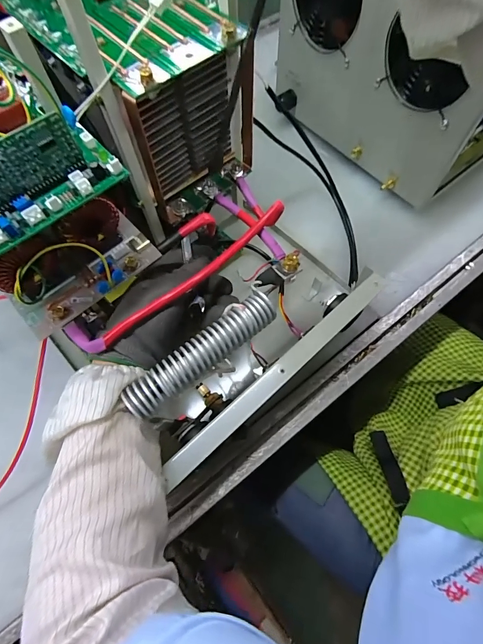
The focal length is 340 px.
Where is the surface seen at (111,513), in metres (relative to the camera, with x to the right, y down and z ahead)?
(-0.087, 0.130, 0.225)

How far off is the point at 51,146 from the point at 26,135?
0.013m

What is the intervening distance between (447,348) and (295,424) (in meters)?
0.345

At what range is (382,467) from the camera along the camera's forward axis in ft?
1.631

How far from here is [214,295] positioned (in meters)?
0.344

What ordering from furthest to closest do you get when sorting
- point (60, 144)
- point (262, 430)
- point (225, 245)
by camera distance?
point (225, 245) → point (262, 430) → point (60, 144)

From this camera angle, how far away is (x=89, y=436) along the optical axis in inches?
9.72

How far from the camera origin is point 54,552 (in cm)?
20.7

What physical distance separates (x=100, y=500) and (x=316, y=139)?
597 mm

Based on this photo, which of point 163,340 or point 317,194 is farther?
point 317,194

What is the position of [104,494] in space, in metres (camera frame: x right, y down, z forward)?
(-0.094, 0.120, 0.232)

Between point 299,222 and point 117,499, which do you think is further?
point 299,222

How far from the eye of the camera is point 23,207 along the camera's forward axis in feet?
0.667

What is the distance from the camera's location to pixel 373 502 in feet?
1.510

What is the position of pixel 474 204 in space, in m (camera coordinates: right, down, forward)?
(0.358, -0.178, 0.528)

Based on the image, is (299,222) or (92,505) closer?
(92,505)

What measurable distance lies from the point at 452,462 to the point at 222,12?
40.0 centimetres

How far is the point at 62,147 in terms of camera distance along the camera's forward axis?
0.693ft

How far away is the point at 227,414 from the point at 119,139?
0.869ft

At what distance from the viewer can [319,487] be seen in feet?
1.618

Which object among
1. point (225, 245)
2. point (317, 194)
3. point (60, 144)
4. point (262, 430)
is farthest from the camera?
point (317, 194)

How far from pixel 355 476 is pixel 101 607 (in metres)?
0.403

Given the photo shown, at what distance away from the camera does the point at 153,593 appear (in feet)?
0.710
